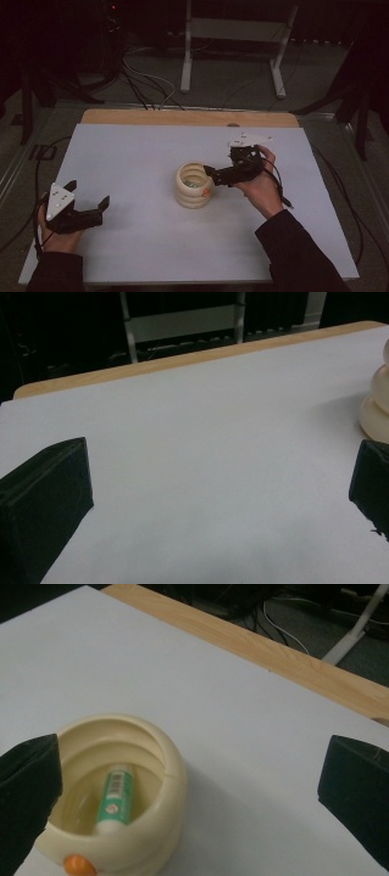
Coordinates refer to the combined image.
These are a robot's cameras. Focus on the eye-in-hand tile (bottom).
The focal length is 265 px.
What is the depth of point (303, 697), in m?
0.323
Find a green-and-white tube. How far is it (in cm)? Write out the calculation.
Pixel: (114, 798)
Edges: (102, 799), (131, 803)
Size in pixels = √((131 − 102)² + (803 − 799)²) = 29 px
Actual size ≈ 2.3 cm
Depth = focal length × actual size ÷ size in pixels = 265 × 2.3 ÷ 29 = 21.0 cm
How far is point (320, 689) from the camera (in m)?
0.359
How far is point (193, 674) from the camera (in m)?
0.353
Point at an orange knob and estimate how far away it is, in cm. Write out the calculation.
Pixel: (77, 864)
Edges: (63, 865), (91, 865)
Size in pixels = 91 − 63 = 28 px
Actual size ≈ 1.4 cm
Depth = focal length × actual size ÷ size in pixels = 265 × 1.4 ÷ 28 = 13.2 cm
